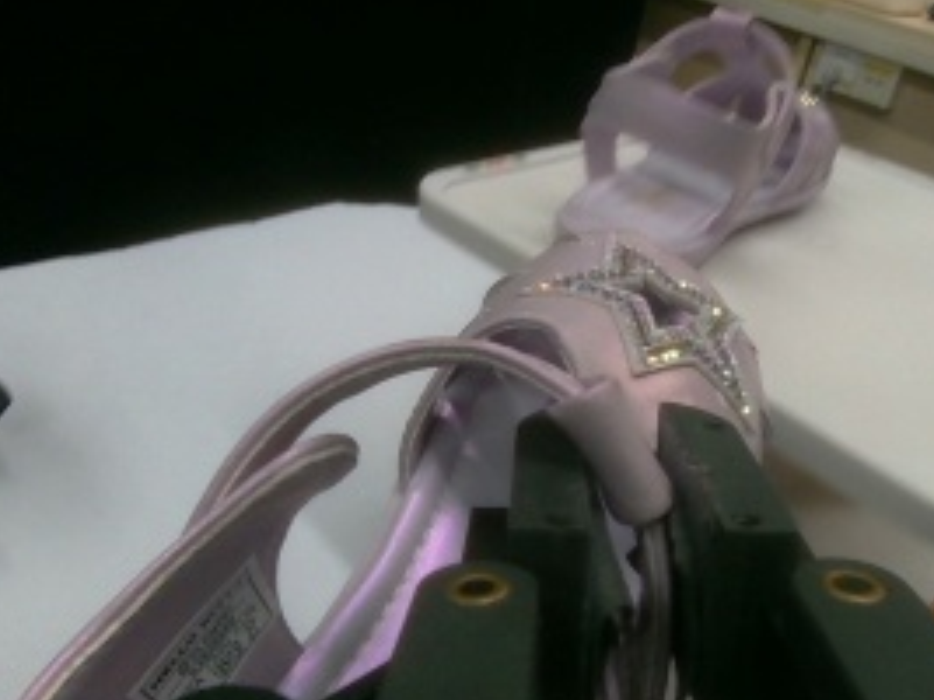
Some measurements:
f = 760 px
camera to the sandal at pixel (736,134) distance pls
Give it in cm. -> 23.7cm
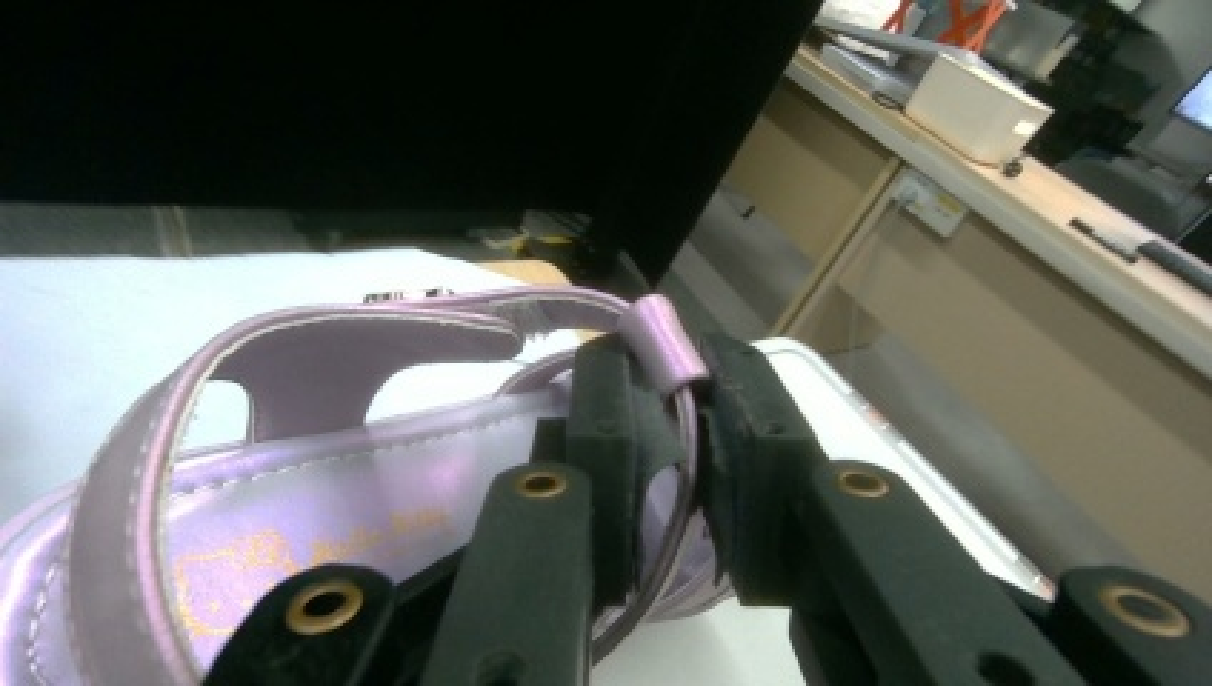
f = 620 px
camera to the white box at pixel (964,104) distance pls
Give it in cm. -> 140.2cm
